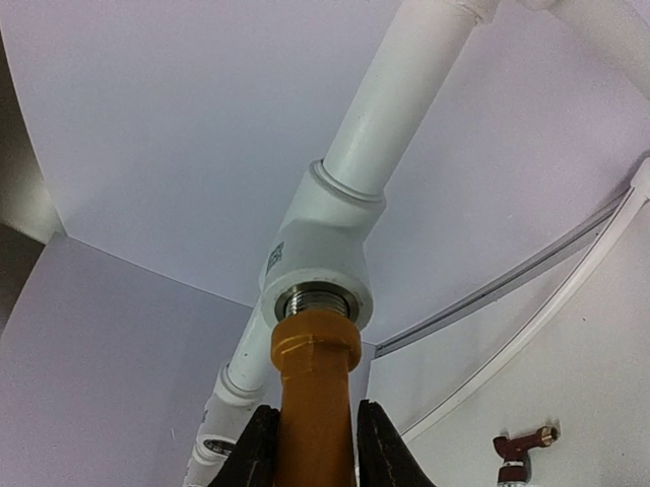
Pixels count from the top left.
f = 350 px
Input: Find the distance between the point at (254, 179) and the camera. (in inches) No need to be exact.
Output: Looks like 20in.
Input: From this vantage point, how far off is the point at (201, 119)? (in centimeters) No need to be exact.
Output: It's roughly 42cm from the lens.
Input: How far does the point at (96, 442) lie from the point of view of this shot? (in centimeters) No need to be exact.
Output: About 61cm.
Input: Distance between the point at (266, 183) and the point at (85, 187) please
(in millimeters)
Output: It's about 423mm.
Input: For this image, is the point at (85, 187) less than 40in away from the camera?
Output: Yes.
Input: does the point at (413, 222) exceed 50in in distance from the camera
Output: No.
